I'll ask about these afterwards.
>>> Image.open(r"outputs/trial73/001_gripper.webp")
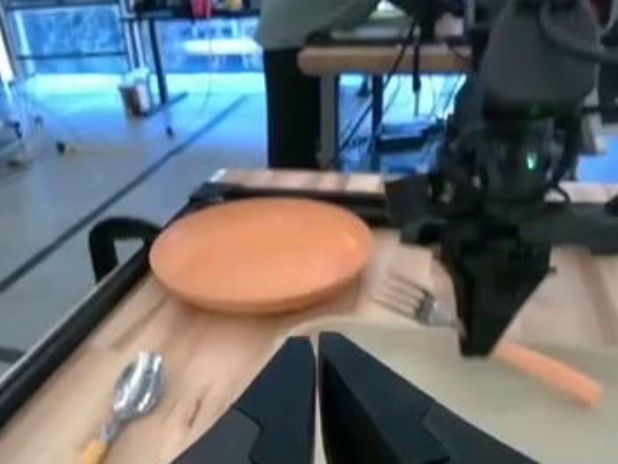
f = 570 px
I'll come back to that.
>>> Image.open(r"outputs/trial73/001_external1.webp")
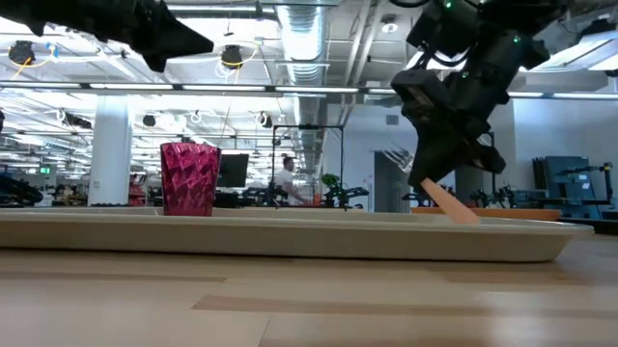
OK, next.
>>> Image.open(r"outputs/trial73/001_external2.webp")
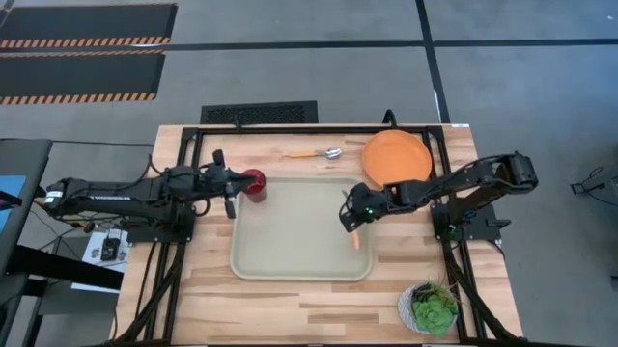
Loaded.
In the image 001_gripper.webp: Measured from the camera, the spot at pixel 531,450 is 16.1 inches away.
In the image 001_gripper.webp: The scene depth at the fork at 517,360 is 18.3 inches.
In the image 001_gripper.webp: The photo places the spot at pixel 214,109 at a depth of 188.3 inches.
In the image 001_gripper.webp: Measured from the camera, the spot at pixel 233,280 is 24.9 inches away.
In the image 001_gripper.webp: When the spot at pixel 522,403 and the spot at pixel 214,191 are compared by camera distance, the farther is the spot at pixel 214,191.
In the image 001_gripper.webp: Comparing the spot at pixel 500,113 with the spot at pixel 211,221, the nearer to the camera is the spot at pixel 500,113.
